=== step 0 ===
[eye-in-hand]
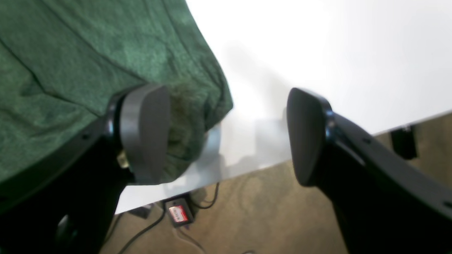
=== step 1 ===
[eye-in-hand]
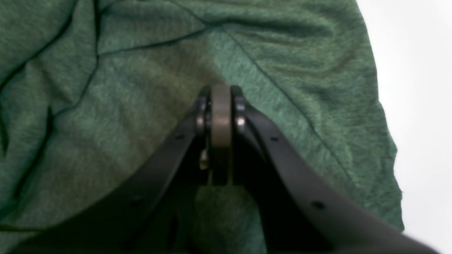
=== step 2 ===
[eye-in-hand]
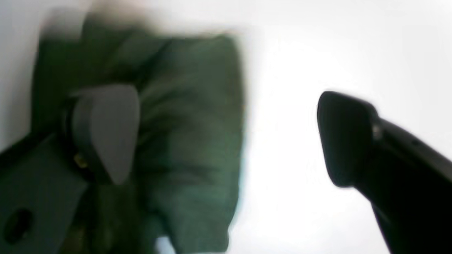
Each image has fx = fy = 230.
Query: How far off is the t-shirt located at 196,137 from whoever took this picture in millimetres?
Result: approx. 186mm
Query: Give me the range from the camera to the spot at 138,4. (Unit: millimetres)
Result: approx. 220mm
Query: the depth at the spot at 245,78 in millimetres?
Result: approx. 221mm
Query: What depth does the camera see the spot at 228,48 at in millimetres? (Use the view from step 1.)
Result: approx. 129mm
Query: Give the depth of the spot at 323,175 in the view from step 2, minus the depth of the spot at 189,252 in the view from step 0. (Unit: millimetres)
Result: -824mm
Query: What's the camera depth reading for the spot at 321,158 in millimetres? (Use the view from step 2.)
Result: approx. 231mm
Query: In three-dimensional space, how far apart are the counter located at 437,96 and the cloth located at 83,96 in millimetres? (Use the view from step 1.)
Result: approx. 221mm
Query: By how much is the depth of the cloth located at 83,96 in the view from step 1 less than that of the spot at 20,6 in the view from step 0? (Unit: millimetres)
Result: 39mm
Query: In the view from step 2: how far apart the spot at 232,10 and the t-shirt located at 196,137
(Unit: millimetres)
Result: approx. 133mm
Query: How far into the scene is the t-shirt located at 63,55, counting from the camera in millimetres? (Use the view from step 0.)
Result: approx. 176mm
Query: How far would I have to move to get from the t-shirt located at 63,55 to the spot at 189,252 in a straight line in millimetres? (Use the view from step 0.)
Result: approx. 1085mm
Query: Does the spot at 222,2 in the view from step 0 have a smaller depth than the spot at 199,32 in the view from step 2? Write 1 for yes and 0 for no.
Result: 1
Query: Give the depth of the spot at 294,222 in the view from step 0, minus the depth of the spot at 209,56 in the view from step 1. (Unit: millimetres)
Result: 894mm
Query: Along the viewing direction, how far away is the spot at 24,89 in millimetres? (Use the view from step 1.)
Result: approx. 125mm
